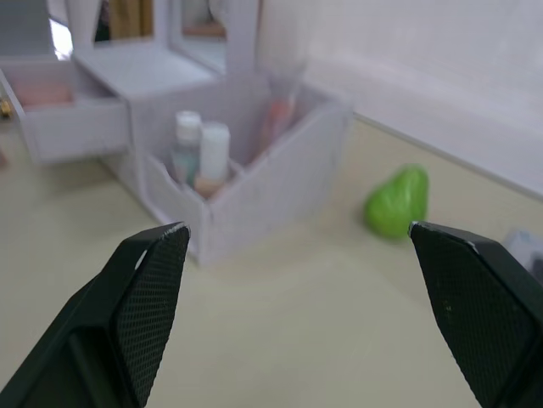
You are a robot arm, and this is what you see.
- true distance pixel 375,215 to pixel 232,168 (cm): 17
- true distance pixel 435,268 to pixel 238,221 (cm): 24
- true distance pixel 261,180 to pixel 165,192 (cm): 10
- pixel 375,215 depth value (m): 0.37
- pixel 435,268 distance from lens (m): 0.09
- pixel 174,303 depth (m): 0.09
